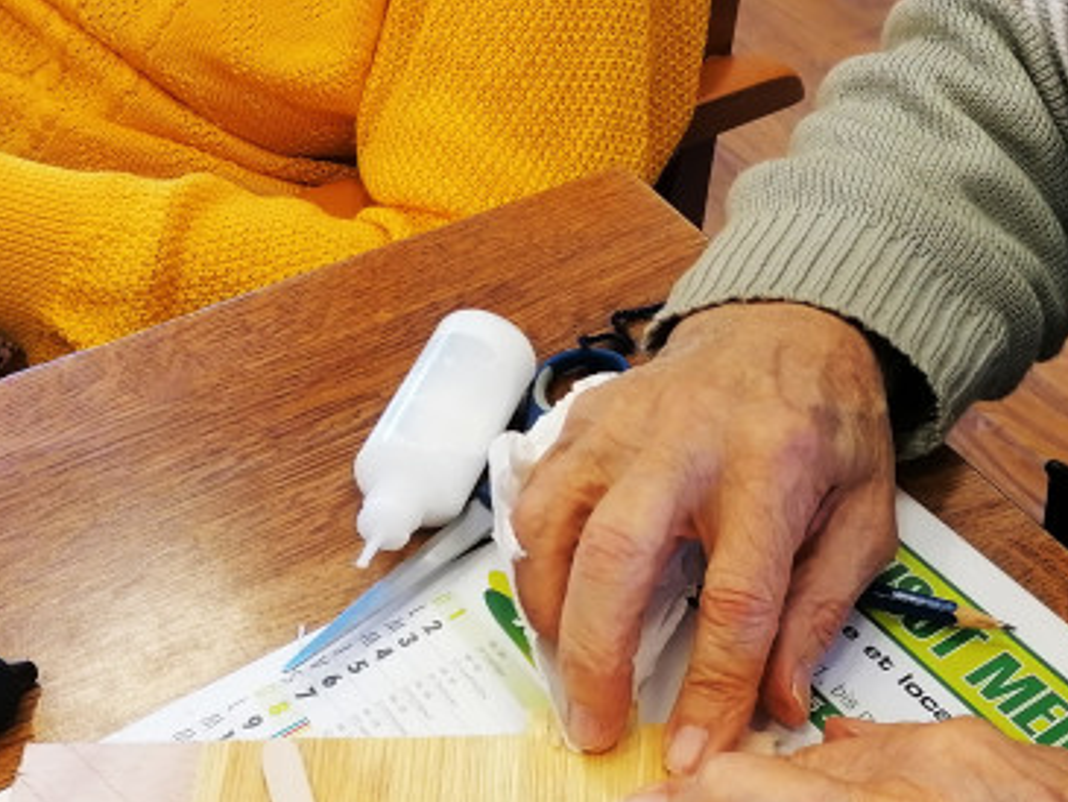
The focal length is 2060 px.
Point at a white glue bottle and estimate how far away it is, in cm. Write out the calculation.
Pixel: (440, 428)
Opposite edges: (361, 563), (504, 320)
Span in pixels = sqrt((504 - 361)**2 + (563 - 320)**2) = 282 px
Physical span ~ 8.9 cm
Depth = focal length * physical span / span in pixels = 2060 * 8.9 / 282 = 65.0 cm
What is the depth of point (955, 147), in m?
0.748
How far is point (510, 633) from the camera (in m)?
0.619
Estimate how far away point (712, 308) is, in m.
0.685
